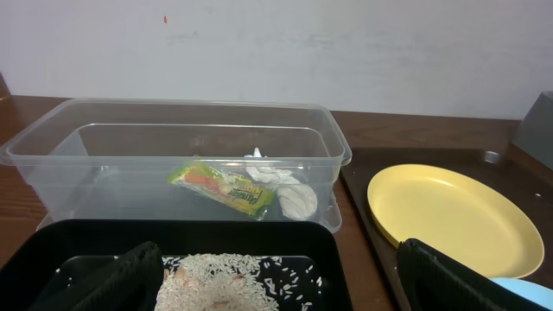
What's the offset between my fingertips and the light blue bowl at (538, 294), per axis of my own frame? The fingertips need to go 203 mm right, 120 mm down and 78 mm forward.
Check whether the plate at (436, 207) lies right of the TCP. yes
Please tell me the depth of the plate at (436, 207) as seen from the camera. Looks like 357 mm.
